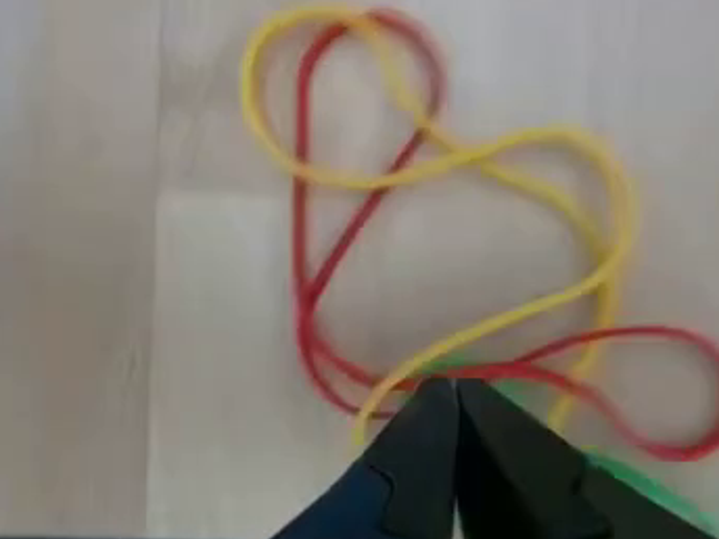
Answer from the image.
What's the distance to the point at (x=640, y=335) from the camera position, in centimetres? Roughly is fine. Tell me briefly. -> Roughly 12 centimeters.
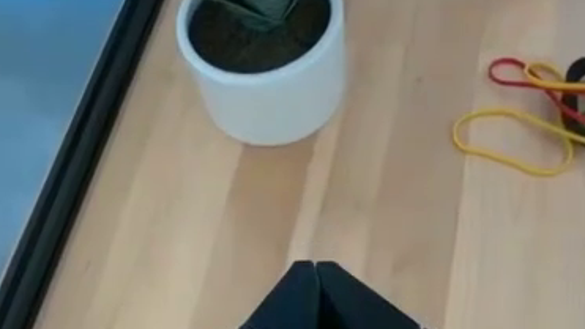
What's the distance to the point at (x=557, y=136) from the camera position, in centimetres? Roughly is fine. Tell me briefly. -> Roughly 33 centimeters.
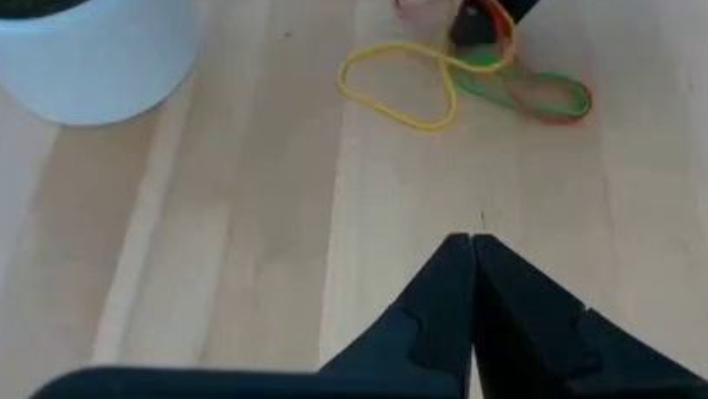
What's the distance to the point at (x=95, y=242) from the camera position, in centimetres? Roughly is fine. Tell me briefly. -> Roughly 27 centimeters.
